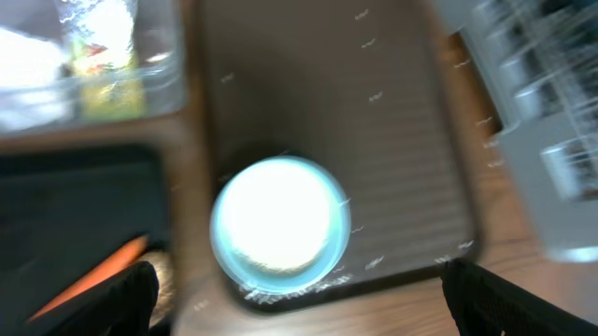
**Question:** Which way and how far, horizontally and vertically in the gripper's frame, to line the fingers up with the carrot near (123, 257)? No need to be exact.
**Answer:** It's 159mm to the left and 119mm down in the gripper's frame.

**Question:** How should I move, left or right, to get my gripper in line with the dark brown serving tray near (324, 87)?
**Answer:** Right, that's it.

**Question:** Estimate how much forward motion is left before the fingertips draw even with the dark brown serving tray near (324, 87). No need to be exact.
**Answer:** Something like 300mm.

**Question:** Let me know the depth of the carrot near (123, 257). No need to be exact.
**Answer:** Its depth is about 271mm.

